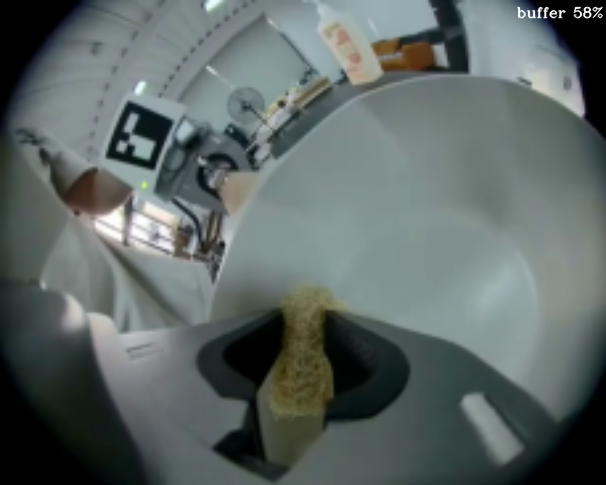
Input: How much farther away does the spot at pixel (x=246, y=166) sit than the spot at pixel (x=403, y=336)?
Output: 12.3 centimetres
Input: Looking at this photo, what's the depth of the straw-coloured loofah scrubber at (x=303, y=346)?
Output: 9.0 centimetres
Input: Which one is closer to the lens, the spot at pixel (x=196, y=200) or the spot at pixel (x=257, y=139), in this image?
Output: The spot at pixel (x=196, y=200)
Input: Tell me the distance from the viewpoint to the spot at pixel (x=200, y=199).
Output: 15.1 centimetres
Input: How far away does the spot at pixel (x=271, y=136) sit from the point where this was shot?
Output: 274.5 centimetres
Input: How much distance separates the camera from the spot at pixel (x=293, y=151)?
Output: 10.3 centimetres
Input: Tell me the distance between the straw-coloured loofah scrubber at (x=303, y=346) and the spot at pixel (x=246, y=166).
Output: 21.4 centimetres
